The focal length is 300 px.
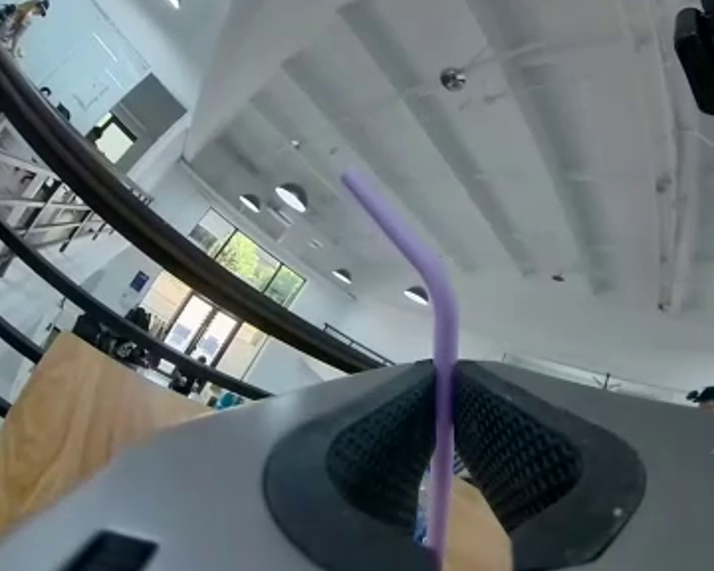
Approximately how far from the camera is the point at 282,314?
2.707 feet

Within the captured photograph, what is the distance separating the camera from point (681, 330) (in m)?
3.078

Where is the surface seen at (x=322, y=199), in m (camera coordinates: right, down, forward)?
(-0.798, -1.840, 6.456)

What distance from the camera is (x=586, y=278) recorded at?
423.5cm

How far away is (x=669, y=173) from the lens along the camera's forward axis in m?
1.658

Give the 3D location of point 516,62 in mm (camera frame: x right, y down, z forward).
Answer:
(1375, -2028, 1974)

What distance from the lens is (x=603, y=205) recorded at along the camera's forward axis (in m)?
2.737

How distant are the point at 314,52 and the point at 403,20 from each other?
150.7 centimetres

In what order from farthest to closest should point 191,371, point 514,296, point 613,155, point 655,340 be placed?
point 514,296, point 655,340, point 613,155, point 191,371

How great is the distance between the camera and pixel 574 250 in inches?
151.59

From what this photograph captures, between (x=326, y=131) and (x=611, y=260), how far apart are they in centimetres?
504.6

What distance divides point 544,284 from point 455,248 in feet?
6.460

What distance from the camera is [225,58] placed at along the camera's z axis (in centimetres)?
200.8

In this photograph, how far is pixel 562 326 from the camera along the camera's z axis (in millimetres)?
4660

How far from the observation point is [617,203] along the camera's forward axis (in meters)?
2.554

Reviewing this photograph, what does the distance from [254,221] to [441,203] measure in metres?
4.559

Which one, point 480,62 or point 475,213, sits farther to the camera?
point 475,213

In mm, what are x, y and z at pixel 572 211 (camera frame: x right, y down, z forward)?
(2728, -879, 3101)

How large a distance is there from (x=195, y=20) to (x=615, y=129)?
18.556 ft

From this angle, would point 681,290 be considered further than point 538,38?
Yes

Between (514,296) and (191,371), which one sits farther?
(514,296)

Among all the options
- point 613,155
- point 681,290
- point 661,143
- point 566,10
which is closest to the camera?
point 566,10

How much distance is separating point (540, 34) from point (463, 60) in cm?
89.2
